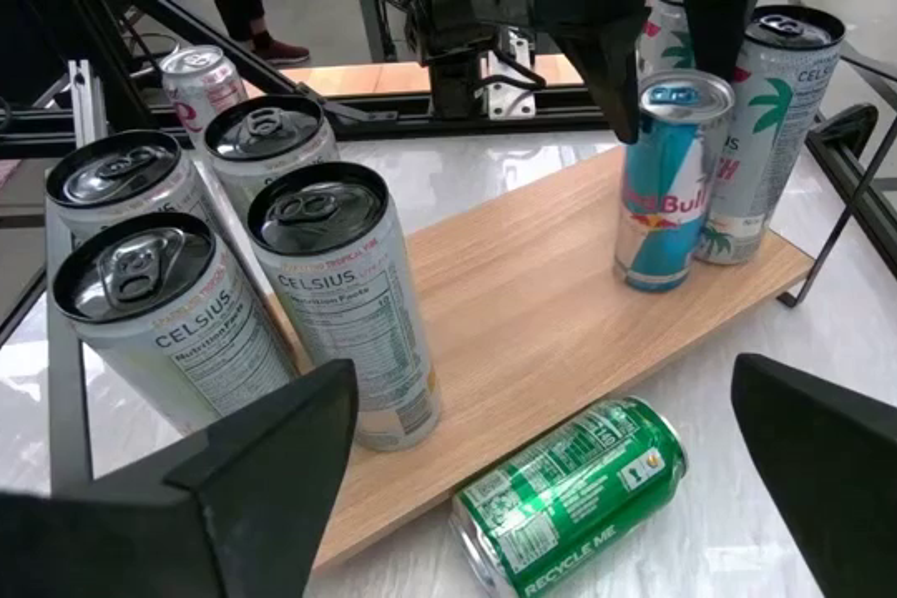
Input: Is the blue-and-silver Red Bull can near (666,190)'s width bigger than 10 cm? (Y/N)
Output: N.
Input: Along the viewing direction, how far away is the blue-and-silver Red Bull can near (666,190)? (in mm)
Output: Depth: 296 mm.
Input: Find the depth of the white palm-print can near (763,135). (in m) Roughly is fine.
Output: That's 0.30 m.
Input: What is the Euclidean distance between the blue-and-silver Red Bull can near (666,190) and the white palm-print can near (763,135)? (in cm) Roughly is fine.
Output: Somewhere around 6 cm.
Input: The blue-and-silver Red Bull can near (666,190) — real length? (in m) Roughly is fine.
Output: That's around 0.14 m.
